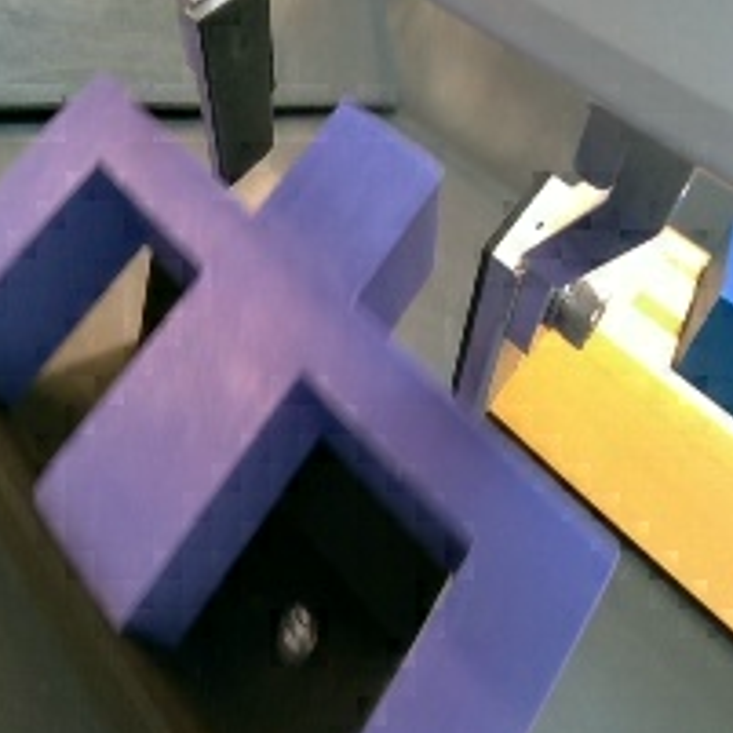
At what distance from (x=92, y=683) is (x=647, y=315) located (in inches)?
10.48

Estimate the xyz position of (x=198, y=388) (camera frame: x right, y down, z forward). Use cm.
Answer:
(-3.6, 0.3, 11.9)

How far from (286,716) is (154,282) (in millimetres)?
109

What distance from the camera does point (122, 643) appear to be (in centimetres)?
9.8

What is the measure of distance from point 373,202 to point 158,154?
5.7cm

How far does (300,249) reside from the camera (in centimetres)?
12.8

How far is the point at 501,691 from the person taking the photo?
9.6cm

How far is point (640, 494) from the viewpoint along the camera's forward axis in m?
0.239

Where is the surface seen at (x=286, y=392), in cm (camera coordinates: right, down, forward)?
(-1.7, 0.4, 11.7)

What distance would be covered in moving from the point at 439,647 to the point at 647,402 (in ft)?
0.543

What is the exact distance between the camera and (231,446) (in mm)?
114

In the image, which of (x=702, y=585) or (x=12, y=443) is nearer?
(x=12, y=443)

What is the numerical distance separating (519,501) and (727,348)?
165mm

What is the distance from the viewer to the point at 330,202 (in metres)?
0.132

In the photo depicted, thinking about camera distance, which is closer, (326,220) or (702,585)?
(326,220)

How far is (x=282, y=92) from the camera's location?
0.435 m

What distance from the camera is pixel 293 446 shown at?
0.442 ft

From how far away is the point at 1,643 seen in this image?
4.75 inches

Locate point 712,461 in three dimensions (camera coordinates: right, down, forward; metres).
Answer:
(0.129, 0.027, 0.223)

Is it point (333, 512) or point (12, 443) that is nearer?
point (12, 443)

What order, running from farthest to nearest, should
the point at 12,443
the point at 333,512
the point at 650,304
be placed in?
1. the point at 650,304
2. the point at 333,512
3. the point at 12,443

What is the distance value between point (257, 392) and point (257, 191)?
23.5 centimetres

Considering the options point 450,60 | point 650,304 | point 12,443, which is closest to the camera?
point 12,443
